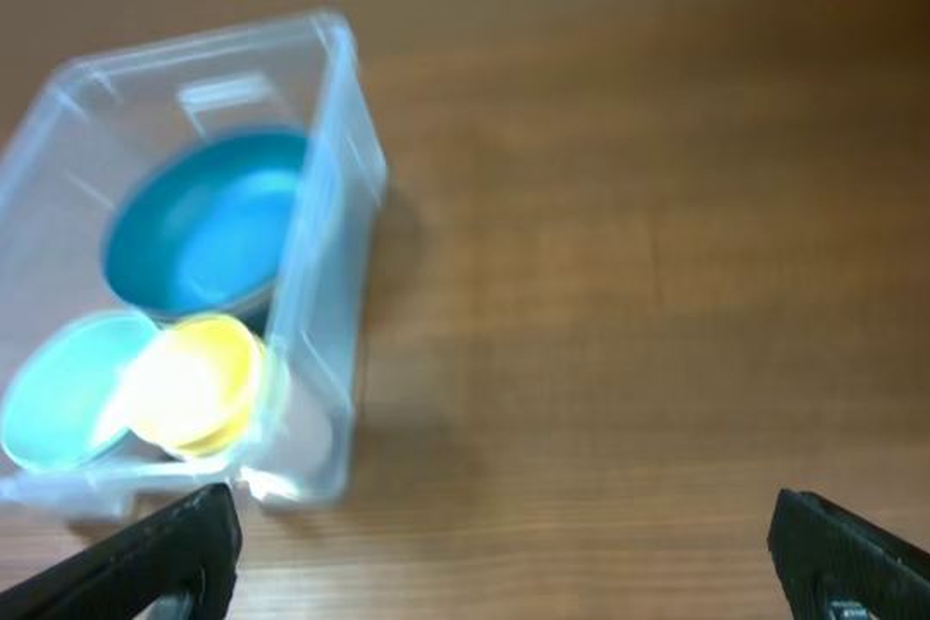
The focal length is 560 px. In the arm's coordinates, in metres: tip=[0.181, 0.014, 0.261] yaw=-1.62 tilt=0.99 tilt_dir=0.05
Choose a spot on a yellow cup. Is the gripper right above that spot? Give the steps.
Yellow cup: at (188, 390)
Spot straight below the gripper: (586, 614)
Offset right in the picture ≈ -0.204 m
Offset up in the picture ≈ 0.099 m
Picture right, in the arm's axes = (cos(yaw), sin(yaw)) = (cos(-1.62), sin(-1.62)) = (-0.049, -0.999)
Picture up, in the arm's axes = (-sin(yaw), cos(yaw)) = (0.999, -0.049)
Move = offset right × picture right + offset up × picture up = -0.204 × (-0.049, -0.999) + 0.099 × (0.999, -0.049) = (0.109, 0.199) m
Target = tip + move = (0.181, 0.014) + (0.109, 0.199) = (0.290, 0.213) m
Distance to move = √(0.109² + 0.199²) = 0.227 m
Lined up (within 0.02 m)? 0.227 ≥ 0.02, so no
